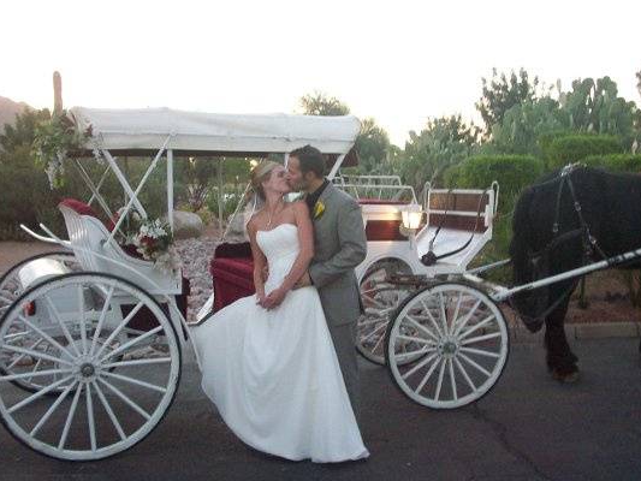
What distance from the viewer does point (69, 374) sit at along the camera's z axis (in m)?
4.79

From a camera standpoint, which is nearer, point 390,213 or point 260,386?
point 260,386

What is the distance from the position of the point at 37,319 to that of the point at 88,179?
1.14m

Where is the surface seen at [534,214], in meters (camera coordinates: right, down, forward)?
(1.64, -0.20, 6.41)

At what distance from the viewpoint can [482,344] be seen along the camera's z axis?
308 inches

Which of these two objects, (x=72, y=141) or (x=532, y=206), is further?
(x=532, y=206)

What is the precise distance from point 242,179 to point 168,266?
1959 centimetres

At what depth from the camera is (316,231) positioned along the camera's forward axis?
4840 mm

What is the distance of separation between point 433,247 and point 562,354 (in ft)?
5.31

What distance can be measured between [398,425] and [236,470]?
1286 mm

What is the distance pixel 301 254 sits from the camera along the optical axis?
4.70 metres

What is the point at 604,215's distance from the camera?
635cm

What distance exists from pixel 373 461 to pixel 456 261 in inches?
95.5

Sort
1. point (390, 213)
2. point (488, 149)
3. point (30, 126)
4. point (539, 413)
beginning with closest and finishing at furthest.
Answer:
1. point (539, 413)
2. point (390, 213)
3. point (488, 149)
4. point (30, 126)

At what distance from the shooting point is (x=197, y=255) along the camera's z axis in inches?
581

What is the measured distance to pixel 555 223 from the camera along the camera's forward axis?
6.26 m

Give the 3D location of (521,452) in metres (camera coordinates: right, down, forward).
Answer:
(1.17, 1.24, 4.88)

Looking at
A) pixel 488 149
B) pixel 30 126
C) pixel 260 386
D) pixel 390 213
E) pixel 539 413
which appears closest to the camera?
pixel 260 386

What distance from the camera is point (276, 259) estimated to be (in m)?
4.90

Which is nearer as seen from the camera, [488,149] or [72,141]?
[72,141]

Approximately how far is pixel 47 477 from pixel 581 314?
5850mm

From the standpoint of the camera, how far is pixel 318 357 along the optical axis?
470cm

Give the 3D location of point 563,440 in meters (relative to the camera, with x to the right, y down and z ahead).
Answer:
(1.48, 1.22, 5.09)
